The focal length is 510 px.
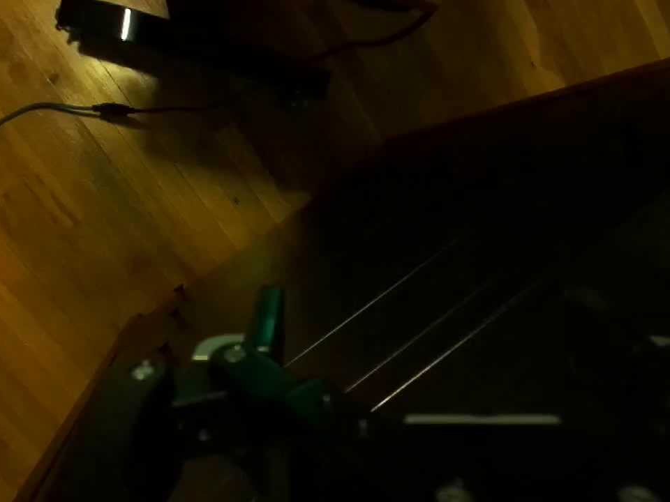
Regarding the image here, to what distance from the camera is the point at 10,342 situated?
1.253m

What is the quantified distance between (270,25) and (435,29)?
1.531ft

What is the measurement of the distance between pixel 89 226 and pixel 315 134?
0.630m

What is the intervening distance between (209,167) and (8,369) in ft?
2.346

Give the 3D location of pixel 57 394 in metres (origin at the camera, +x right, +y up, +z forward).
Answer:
(-0.713, -0.369, 1.296)

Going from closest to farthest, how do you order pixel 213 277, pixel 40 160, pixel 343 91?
1. pixel 213 277
2. pixel 40 160
3. pixel 343 91

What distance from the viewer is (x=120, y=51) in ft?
4.071

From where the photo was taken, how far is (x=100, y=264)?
128.4 centimetres

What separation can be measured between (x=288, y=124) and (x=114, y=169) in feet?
1.510

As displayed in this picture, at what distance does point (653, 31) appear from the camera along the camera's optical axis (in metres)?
1.587

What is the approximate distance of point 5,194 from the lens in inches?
47.83

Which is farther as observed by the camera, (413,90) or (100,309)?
(413,90)

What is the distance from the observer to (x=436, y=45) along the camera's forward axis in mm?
1449

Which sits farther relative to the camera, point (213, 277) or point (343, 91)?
point (343, 91)

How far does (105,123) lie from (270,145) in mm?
412

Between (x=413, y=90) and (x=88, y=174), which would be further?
(x=413, y=90)

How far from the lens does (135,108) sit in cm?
126.6

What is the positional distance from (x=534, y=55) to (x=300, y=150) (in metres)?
0.756

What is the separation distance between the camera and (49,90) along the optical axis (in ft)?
3.982

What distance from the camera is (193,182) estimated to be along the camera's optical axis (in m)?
1.322

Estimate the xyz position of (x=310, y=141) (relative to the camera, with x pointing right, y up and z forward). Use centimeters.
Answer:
(-6.8, 29.8, 138.8)

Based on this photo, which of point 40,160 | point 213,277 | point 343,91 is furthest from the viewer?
point 343,91

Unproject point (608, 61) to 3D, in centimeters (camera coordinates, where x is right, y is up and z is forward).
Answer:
(82.5, 57.2, 157.1)
